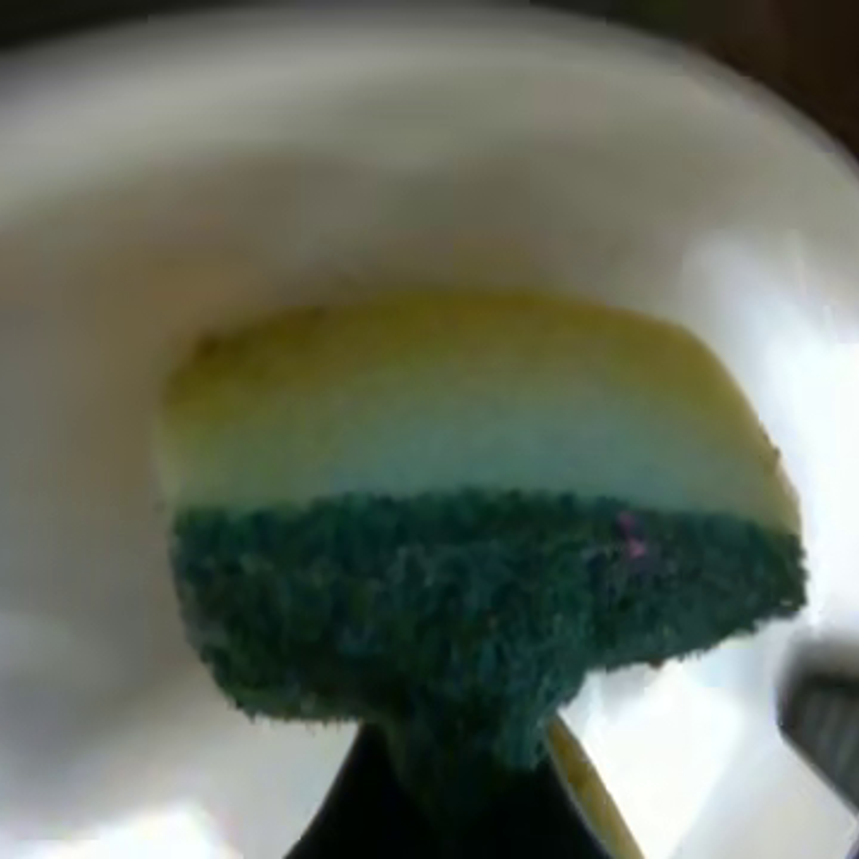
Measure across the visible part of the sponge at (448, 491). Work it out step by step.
Real span ≈ 4.4 cm
Opposite edges: (334, 309), (575, 693)
Span in pixels = √((575 - 334)² + (693 - 309)²) = 453 px
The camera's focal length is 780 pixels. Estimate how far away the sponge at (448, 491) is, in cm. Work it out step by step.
Depth = focal length · real span / span in pixels = 780 · 4.4 / 453 = 7.6 cm
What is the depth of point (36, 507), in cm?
7.6
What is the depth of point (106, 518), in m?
0.079
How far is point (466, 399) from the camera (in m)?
0.076
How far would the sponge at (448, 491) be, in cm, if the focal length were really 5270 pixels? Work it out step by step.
Depth = focal length · real span / span in pixels = 5270 · 4.4 / 453 = 51.2 cm
